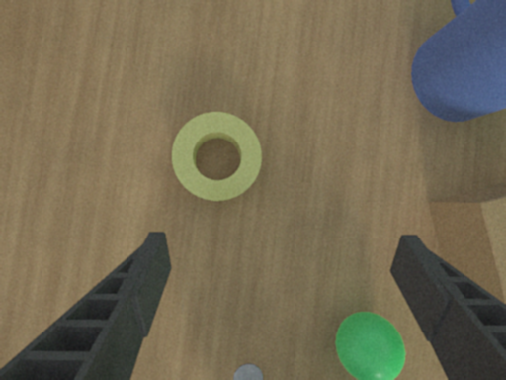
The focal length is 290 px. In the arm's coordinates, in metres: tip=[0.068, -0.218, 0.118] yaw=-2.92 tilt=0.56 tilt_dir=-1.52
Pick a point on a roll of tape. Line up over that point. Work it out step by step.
Roll of tape: pixel (205, 133)
Where the gripper would land: (254, 227)
Gap right in the picture: about -0.036 m
Gap up in the picture: about 0.062 m
Picture right, in the arm's axes = (cos(yaw), sin(yaw)) = (cos(-2.92), sin(-2.92)) = (-0.976, -0.220)
Picture up, in the arm's axes = (-sin(yaw), cos(yaw)) = (0.220, -0.976)
Move = gap right * picture right + gap up * picture up = -0.036 * (-0.976, -0.220) + 0.062 * (0.220, -0.976) = (0.049, -0.053) m
Target = tip + move = (0.068, -0.218) + (0.049, -0.053) = (0.117, -0.271) m
Distance to move = sqrt(0.049^2 + (-0.053)^2) = 0.072 m
Lined up before the move (within 0.02 m)? 0.072 >= 0.02, so no
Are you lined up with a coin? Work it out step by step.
Coin: pixel (248, 372)
Where the gripper would land: (254, 227)
Gap right in the picture: about -0.003 m
Gap up in the picture: about -0.101 m
Picture right, in the arm's axes = (cos(yaw), sin(yaw)) = (cos(-2.92), sin(-2.92)) = (-0.976, -0.220)
Picture up, in the arm's axes = (-sin(yaw), cos(yaw)) = (0.220, -0.976)
Move = gap right * picture right + gap up * picture up = -0.003 * (-0.976, -0.220) + (-0.101) * (0.220, -0.976) = (-0.019, 0.099) m
Target = tip + move = (0.068, -0.218) + (-0.019, 0.099) = (0.049, -0.119) m
Distance to move = sqrt((-0.019)^2 + 0.099^2) = 0.101 m
Lined up (within 0.02 m)? 0.101 >= 0.02, so no
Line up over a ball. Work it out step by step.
Ball: pixel (370, 346)
Where the gripper would land: (254, 227)
Gap right in the picture: about 0.067 m
Gap up in the picture: about -0.067 m
Picture right, in the arm's axes = (cos(yaw), sin(yaw)) = (cos(-2.92), sin(-2.92)) = (-0.976, -0.220)
Picture up, in the arm's axes = (-sin(yaw), cos(yaw)) = (0.220, -0.976)
Move = gap right * picture right + gap up * picture up = 0.067 * (-0.976, -0.220) + (-0.067) * (0.220, -0.976) = (-0.080, 0.051) m
Target = tip + move = (0.068, -0.218) + (-0.080, 0.051) = (-0.012, -0.167) m
Distance to move = sqrt((-0.080)^2 + 0.051^2) = 0.095 m
Lined up before the move (within 0.02 m)? 0.095 >= 0.02, so no
